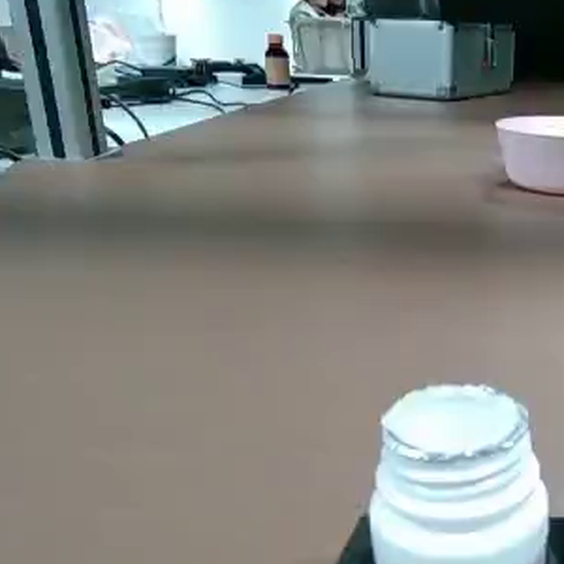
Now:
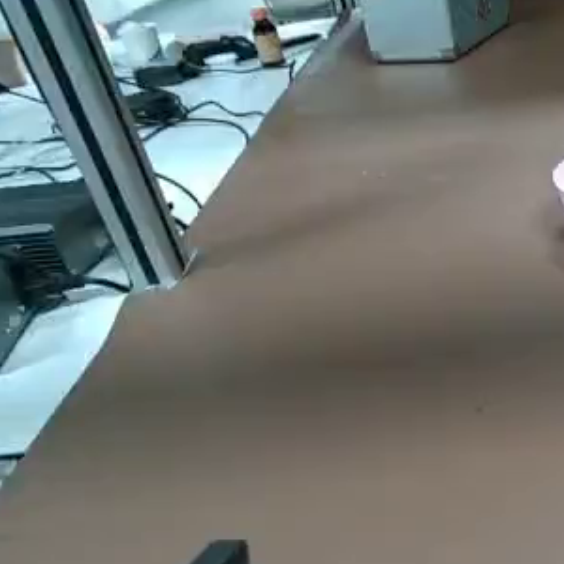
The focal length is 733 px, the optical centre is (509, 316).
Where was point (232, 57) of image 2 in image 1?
[240, 76]
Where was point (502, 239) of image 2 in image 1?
[436, 181]
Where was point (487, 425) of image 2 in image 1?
[348, 272]
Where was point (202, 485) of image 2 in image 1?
[2, 272]
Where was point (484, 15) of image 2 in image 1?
[486, 70]
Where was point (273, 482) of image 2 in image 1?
[84, 278]
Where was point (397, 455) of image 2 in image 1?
[235, 279]
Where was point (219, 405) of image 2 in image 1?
[67, 232]
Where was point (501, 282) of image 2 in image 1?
[418, 201]
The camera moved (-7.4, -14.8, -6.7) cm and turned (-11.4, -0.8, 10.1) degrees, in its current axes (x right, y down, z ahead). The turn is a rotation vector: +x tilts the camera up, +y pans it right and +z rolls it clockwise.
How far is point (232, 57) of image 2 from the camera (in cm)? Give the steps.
In image 1: (240, 76)
Lens distortion: small
With the camera's turn undone = (240, 76) rotated by (11.4, 0.8, -10.1) degrees = (175, -40)
Disparity in y = -40 − 57 = -97 px
Pixels from centre = -40 − 316 = -356 px
Depth = (focal length × move down − pixels from centre × move ahead) / disparity = (733 × (-14.8) − (-356) × (-6.7)) / (-97) = (-10848.4 − 2385.2) / (-97) = -13233.6 / (-97) = 136.4 cm
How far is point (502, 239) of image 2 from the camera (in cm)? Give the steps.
In image 1: (436, 181)
Lens distortion: small
With the camera's turn undone = (436, 181) rotated by (11.4, 0.8, -10.1) degrees = (405, 39)
Disparity in y = 39 − 239 = -200 px
Pixels from centre = 39 − 316 = -277 px
Depth = (focal length × move down − pixels from centre × move ahead) / disparity = (733 × (-14.8) − (-277) × (-6.7)) / (-200) = (-10848.4 − 1855.9) / (-200) = -12704.3 / (-200) = 63.5 cm
